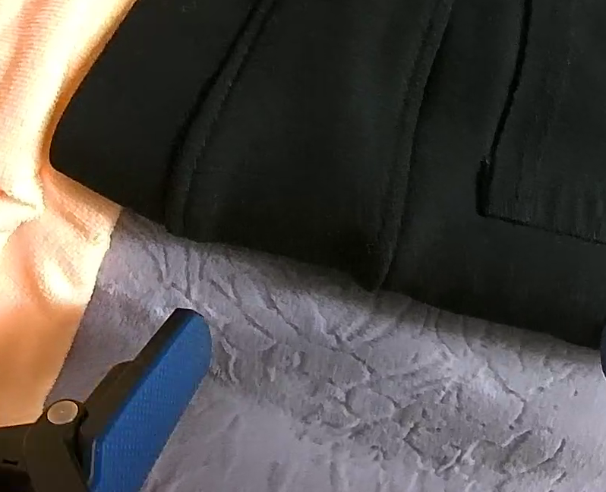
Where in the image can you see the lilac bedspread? (367, 442)
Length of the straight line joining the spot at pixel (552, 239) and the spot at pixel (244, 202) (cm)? About 8.7 centimetres
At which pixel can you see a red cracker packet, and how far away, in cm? Not visible
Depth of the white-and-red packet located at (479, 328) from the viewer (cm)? Not in this picture
